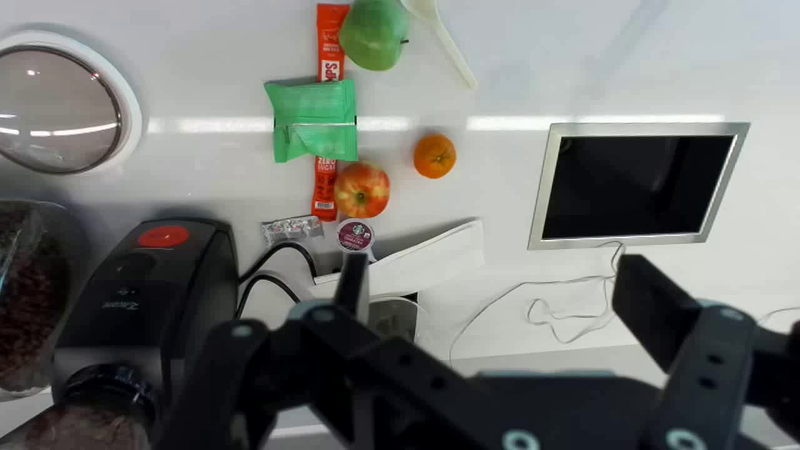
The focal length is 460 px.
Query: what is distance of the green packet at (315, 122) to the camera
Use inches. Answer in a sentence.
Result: I'd estimate 20.1 inches.
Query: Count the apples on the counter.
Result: There are two apples.
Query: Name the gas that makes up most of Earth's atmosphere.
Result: Nitrogen makes up most of Earth's atmosphere.
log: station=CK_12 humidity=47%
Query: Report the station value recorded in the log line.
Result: The station value is CK_12.
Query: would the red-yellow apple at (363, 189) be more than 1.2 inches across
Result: Yep.
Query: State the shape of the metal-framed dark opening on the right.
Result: It is rectangular.
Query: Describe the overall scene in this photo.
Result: A white countertop holds some fruit, a green packet, long reddish-orange packets, a pale spoon-like utensil and a coffee pod. A black appliance with a red button stands at the left, and a metal-framed rectangular opening is at the right. Dark gripper parts cover much of the bottom edge.
